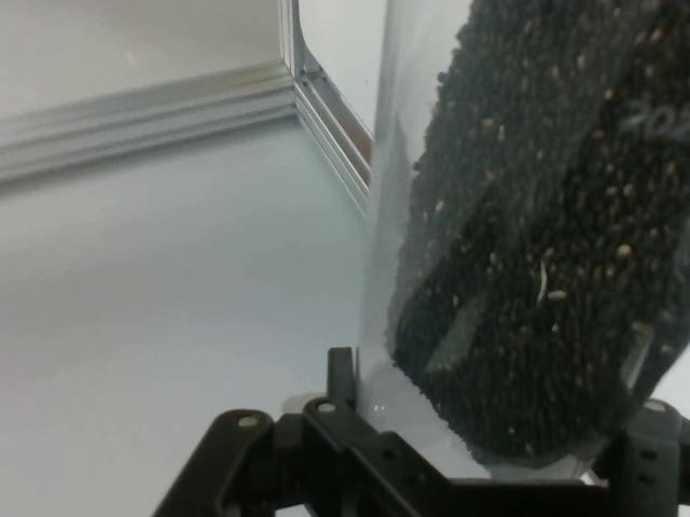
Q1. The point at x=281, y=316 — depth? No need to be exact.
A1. 70 cm

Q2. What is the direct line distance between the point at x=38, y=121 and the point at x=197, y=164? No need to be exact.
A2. 19 cm

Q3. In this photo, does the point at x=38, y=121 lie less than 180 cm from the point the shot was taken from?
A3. Yes

